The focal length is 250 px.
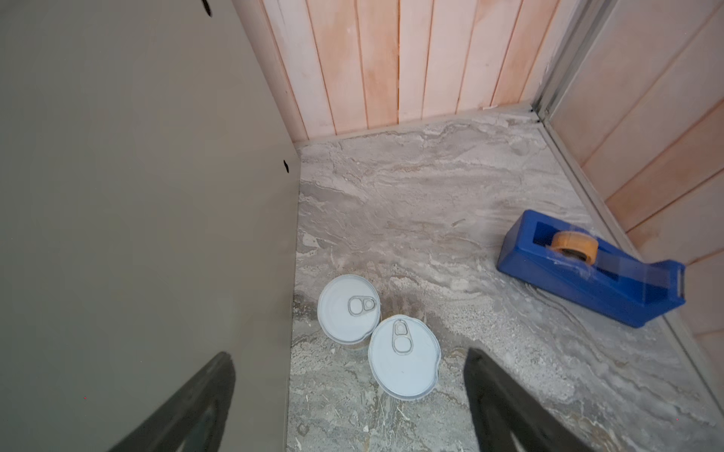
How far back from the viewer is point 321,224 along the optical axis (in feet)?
1.43

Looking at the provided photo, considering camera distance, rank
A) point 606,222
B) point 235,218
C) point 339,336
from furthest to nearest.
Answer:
point 606,222 → point 339,336 → point 235,218

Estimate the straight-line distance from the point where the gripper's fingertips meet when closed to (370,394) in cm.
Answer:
25.6

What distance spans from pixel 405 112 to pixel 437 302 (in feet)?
1.22

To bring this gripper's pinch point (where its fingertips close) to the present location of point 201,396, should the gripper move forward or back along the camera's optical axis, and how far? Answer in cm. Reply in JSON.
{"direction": "back", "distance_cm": 2.1}

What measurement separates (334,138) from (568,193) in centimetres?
41.3

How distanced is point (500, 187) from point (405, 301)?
237 millimetres

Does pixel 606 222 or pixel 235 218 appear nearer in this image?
pixel 235 218

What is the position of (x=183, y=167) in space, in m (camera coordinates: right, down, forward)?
(-0.118, -0.037, 0.186)

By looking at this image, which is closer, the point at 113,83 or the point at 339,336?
the point at 113,83

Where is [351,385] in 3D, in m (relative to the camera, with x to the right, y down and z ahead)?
(0.009, 0.189, 0.312)

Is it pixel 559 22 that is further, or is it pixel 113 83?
pixel 559 22

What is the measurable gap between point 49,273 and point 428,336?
0.28m

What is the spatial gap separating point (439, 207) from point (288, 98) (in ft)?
1.15

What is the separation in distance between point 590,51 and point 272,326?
621 mm

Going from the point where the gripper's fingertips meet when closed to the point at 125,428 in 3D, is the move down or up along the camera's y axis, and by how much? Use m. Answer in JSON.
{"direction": "down", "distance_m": 0.045}

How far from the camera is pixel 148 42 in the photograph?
0.17 m

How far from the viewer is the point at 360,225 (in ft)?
1.38

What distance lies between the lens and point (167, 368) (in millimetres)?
151

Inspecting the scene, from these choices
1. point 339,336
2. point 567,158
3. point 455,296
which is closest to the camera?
point 339,336

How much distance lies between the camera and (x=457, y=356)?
30.7cm

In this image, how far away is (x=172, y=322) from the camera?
160 mm

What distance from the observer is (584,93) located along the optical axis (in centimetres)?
43.0

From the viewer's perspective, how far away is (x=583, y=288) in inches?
11.19

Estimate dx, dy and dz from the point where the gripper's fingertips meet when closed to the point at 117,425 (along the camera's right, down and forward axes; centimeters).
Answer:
(-10.6, 4.0, 2.5)

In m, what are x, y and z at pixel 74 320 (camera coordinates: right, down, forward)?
(-0.116, 0.040, 0.109)

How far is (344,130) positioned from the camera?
1.846 feet
